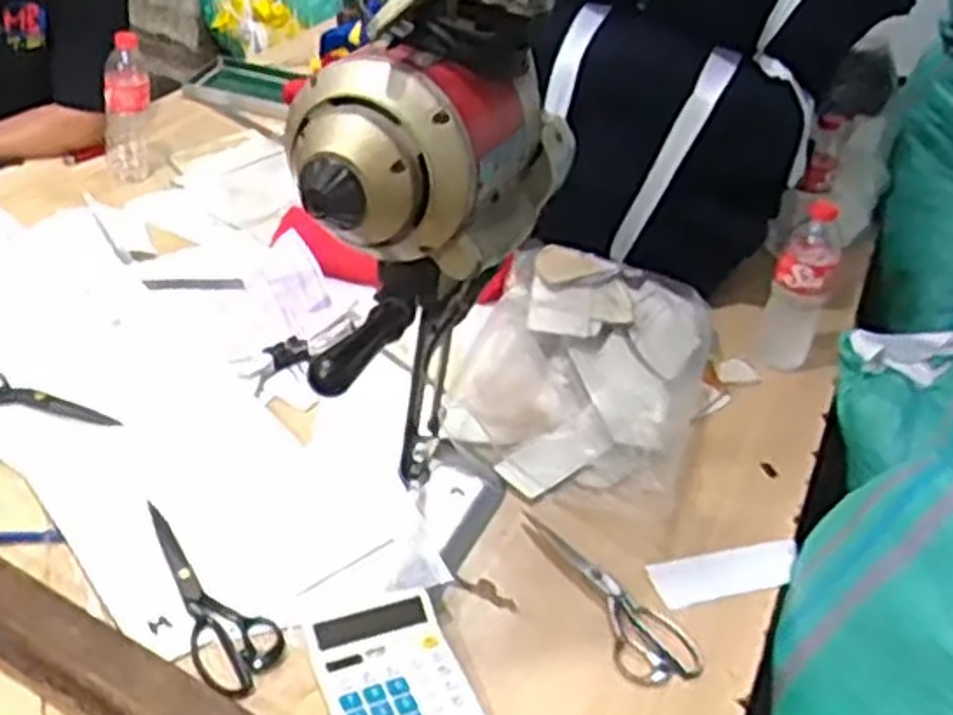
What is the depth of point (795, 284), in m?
1.25
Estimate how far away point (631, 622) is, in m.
0.97
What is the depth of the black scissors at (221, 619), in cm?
92.6
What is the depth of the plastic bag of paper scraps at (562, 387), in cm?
120.5
